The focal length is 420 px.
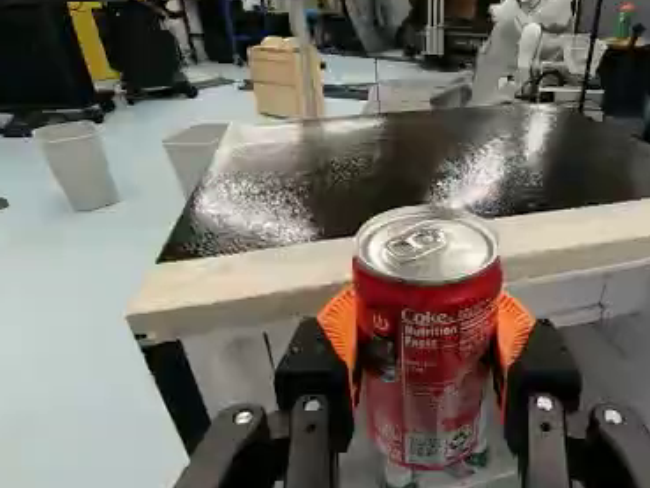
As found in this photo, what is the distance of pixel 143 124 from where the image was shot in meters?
3.884

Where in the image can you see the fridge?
[379, 170]

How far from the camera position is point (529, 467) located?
3.89 inches

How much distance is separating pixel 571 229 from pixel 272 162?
309mm

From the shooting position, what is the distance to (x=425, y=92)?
364.2 cm

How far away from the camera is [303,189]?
39.3 cm

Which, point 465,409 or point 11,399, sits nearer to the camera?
point 465,409

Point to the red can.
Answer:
(427, 346)

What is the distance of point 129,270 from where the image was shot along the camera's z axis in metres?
1.862

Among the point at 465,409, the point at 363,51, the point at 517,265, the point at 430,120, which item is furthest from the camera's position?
the point at 363,51

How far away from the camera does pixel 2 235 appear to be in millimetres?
2260

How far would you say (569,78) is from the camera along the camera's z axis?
2029 mm

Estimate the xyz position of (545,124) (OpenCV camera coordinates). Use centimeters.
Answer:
(28.2, -15.7, 49.0)

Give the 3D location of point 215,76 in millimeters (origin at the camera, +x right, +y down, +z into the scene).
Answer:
(-1316, -2111, 5681)

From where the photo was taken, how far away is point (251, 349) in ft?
0.896

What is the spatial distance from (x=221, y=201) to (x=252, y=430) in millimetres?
284

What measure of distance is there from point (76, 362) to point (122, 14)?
3753 mm

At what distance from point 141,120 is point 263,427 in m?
4.282

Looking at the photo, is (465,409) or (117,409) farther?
(117,409)
